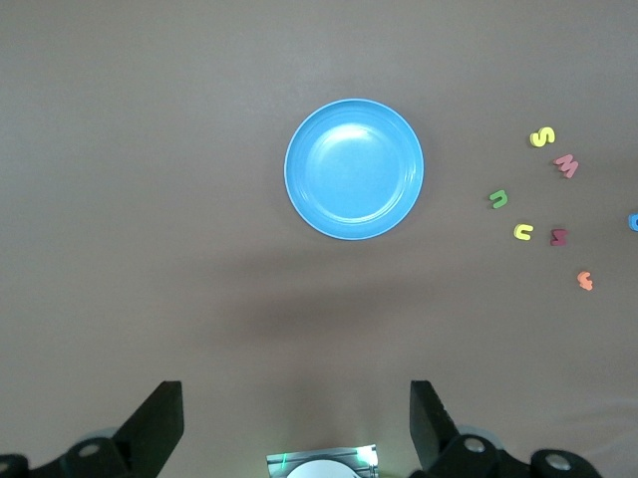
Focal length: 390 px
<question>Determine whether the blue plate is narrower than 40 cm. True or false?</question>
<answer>True</answer>
